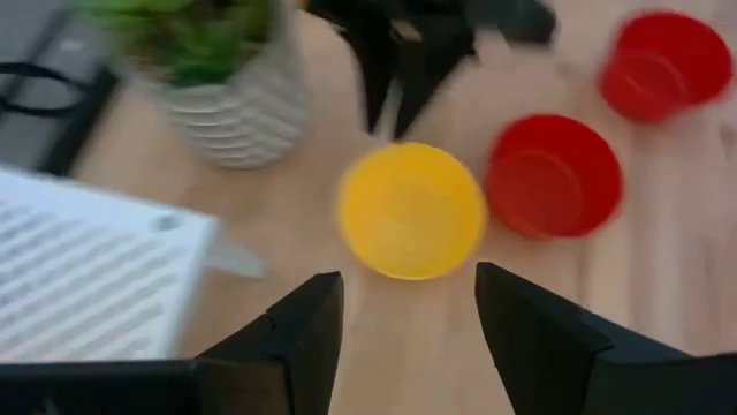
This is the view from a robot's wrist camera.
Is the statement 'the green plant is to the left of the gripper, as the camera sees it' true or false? true
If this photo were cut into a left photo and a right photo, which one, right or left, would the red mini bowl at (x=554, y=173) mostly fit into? right
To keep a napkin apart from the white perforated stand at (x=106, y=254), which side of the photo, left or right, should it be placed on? right
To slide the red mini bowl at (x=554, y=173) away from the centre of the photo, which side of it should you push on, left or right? left
